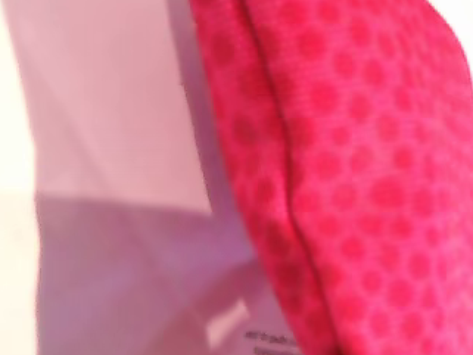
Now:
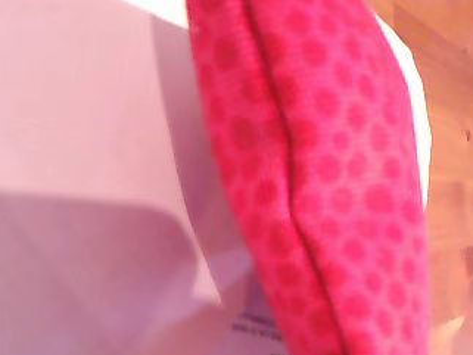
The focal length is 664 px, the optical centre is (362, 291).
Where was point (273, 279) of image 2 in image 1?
moved
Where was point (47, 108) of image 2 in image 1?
[178, 119]
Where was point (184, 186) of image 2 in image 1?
hidden
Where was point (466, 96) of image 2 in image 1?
out of view
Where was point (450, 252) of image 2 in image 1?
out of view
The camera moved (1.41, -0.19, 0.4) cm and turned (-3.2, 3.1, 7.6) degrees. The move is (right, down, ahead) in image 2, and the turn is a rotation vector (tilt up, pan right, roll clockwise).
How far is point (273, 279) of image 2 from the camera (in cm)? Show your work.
Same point in image 1: it moved, so can't triangulate
Depth ≈ 12.8 cm
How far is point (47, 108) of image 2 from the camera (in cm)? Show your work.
Same point in image 1: (178, 119)
Lens distortion: small
With the camera's turn undone = (178, 119) rotated by (3.2, -3.1, -7.6) degrees = (111, 105)
Disparity in x = 111 - 47 = 64 px
Pixels from centre = 111 - 362 = -251 px
Depth = (focal length · move right - pixels from centre · move ahead) / disparity = (664 · 1.41 - (-251) · 0.4) / 64 = (936.24 - (-100.4)) / 64 = 1036.64 / 64 = 16.2 cm
